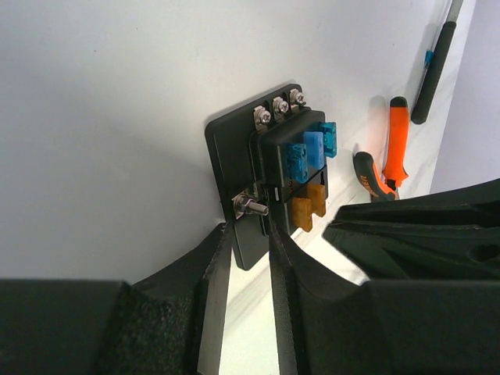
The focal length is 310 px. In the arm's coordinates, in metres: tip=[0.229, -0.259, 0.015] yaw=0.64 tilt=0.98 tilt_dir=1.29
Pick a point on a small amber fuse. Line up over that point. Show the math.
Small amber fuse: pixel (301, 205)
Where the gripper would land: (236, 225)
Offset right in the picture: about 0.028 m
Offset up in the picture: about 0.007 m
Picture right, in the arm's axes = (cos(yaw), sin(yaw)) = (cos(0.64), sin(0.64)) = (0.802, 0.597)
Picture up, in the arm's axes = (-sin(yaw), cos(yaw)) = (-0.597, 0.802)
Move = offset right * picture right + offset up * picture up = 0.028 * (0.802, 0.597) + 0.007 * (-0.597, 0.802) = (0.018, 0.022) m
Goal = tip + move = (0.229, -0.259) + (0.018, 0.022) = (0.247, -0.237) m
Length of the move = sqrt(0.018^2 + 0.022^2) = 0.028 m
Lined up already (within 0.02 m)? 0.028 >= 0.02, so no
